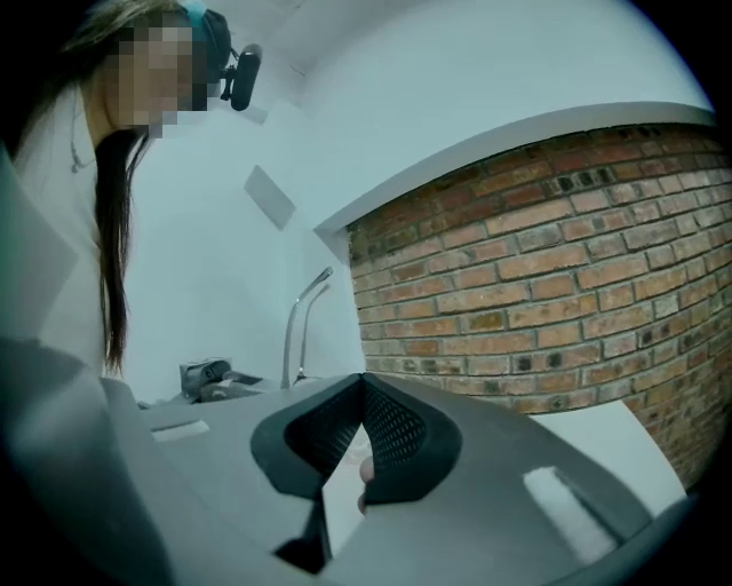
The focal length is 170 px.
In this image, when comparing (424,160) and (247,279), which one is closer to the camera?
(424,160)

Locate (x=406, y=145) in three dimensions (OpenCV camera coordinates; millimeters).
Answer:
(104, -379, 368)

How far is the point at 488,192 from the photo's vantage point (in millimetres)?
389

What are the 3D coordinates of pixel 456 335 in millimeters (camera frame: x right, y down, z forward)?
(248, 125, 437)

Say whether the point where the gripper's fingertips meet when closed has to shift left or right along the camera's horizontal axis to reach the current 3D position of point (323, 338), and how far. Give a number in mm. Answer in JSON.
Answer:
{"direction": "left", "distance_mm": 144}

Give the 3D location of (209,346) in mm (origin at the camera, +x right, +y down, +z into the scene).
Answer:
(-464, 165, 393)

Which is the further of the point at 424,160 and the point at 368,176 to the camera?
the point at 368,176

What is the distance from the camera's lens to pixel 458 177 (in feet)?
1.44

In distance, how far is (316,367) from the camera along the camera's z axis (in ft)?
1.77

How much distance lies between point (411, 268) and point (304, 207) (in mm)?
443

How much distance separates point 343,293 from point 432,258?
0.35 metres

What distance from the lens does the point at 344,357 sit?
0.60 m

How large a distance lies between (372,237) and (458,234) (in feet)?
1.00

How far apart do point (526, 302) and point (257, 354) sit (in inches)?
30.78

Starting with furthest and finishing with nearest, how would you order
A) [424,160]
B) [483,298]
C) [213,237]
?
[213,237] > [483,298] > [424,160]

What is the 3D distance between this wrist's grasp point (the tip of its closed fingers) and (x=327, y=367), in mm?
518

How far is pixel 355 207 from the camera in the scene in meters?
0.52

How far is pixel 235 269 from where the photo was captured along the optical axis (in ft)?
1.59

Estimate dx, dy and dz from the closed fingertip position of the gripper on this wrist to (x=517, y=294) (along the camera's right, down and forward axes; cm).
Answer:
(38.1, -4.3, 24.3)

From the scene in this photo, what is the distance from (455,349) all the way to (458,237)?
0.32m

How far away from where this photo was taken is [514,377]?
33.5 centimetres

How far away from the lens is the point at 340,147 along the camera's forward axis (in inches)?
19.55

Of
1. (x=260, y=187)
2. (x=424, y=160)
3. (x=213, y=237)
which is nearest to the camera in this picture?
(x=424, y=160)

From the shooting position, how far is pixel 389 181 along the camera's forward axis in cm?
42.0

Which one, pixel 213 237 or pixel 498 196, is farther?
pixel 213 237

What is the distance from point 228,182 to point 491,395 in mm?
1121

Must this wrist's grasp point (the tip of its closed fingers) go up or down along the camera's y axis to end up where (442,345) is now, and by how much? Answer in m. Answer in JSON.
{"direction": "down", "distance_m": 0.104}
